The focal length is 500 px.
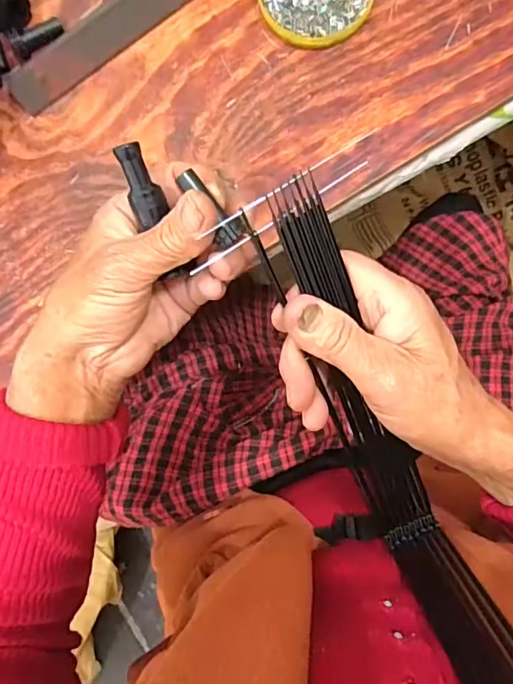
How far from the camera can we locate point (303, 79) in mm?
369

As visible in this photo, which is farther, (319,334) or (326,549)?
(326,549)

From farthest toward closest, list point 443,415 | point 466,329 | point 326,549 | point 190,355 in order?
point 190,355 → point 466,329 → point 326,549 → point 443,415

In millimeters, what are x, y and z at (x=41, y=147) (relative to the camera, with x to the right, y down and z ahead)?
(-158, -142, 393)

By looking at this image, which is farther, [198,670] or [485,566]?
[485,566]

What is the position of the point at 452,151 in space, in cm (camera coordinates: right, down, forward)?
(15.2, -14.5, 38.3)

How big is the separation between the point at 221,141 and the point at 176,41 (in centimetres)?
7.9

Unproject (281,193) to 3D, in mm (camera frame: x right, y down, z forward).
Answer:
(13, -66, 231)

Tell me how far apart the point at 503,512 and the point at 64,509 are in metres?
0.262

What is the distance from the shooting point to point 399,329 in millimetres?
237

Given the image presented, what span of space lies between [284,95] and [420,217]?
0.323 m

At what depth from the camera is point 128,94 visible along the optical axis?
0.386 m

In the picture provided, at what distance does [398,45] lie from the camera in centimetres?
36.0

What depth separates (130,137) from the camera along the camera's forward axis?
384mm

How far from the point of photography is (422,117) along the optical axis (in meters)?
0.360

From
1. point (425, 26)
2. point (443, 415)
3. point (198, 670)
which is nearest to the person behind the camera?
point (198, 670)

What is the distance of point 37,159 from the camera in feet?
1.290

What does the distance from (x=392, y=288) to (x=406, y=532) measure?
6.64 inches

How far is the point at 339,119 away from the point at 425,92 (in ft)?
0.208

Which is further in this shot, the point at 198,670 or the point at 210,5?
the point at 210,5

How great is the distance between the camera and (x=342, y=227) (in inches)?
43.10

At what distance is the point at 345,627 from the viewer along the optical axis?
0.216 metres

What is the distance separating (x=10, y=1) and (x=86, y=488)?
340 mm
